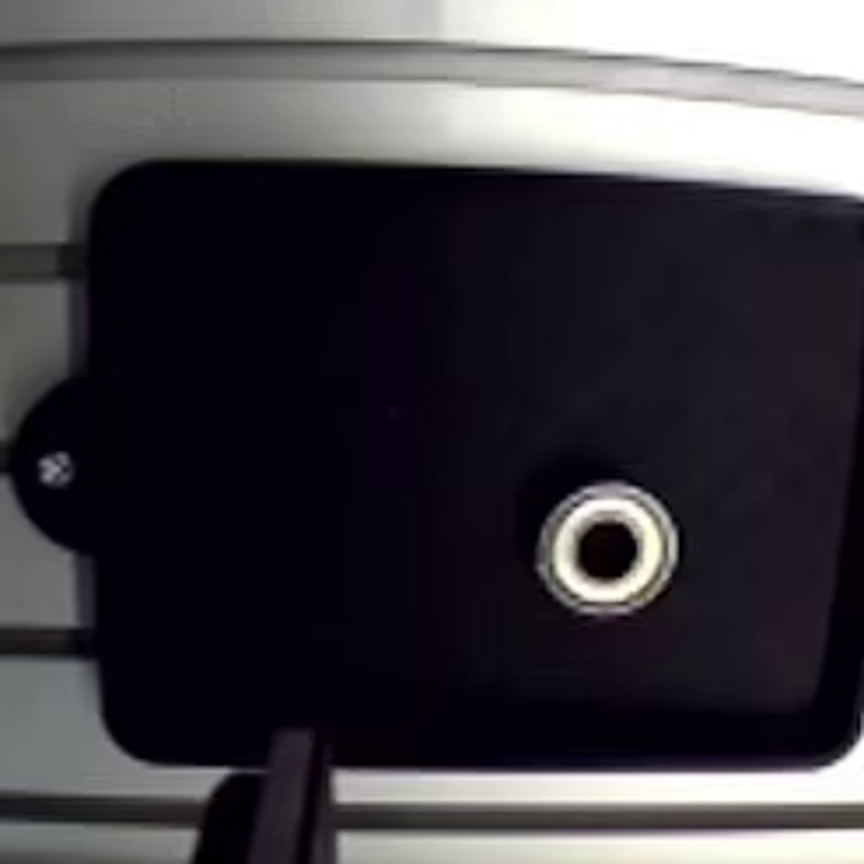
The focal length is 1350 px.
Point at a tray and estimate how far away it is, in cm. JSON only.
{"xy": [313, 351], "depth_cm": 31.8}
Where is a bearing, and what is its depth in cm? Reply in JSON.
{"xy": [606, 550], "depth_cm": 33.5}
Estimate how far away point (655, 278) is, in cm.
31.7
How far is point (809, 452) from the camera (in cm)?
33.4
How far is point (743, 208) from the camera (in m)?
0.309
